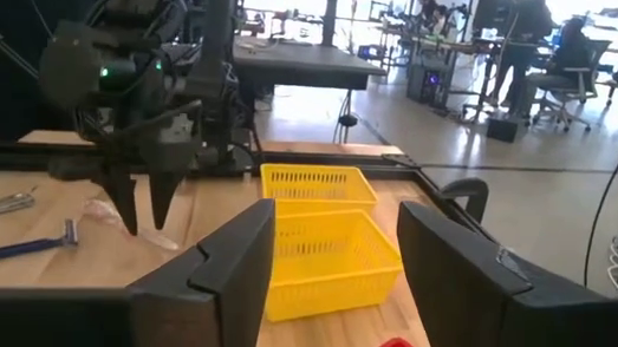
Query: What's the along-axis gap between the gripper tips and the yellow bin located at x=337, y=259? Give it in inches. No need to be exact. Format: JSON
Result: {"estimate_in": 12}
